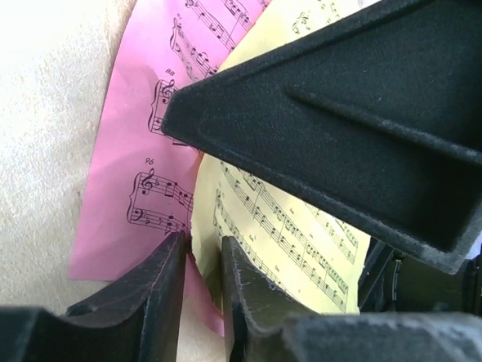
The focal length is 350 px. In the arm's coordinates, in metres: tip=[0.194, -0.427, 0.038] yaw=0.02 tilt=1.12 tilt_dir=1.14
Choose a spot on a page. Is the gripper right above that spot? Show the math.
Page: at (304, 247)
Going straight down, the gripper lands at: (197, 240)
Error right in the picture ≈ 0.098 m
Error up in the picture ≈ -0.009 m
Picture right, in the arm's axes = (cos(yaw), sin(yaw)) = (cos(0.02), sin(0.02)) = (1.000, 0.020)
Picture up, in the arm's axes = (-sin(yaw), cos(yaw)) = (-0.020, 1.000)
Move = error right · picture right + error up · picture up = 0.098 · (1.000, 0.020) + (-0.009) · (-0.020, 1.000) = (0.098, -0.007) m
New position = tip + move = (0.194, -0.427) + (0.098, -0.007) = (0.292, -0.434) m
Distance to move = √(0.098² + (-0.007)²) = 0.098 m
Lined up (within 0.02 m)? 0.098 ≥ 0.02, so no
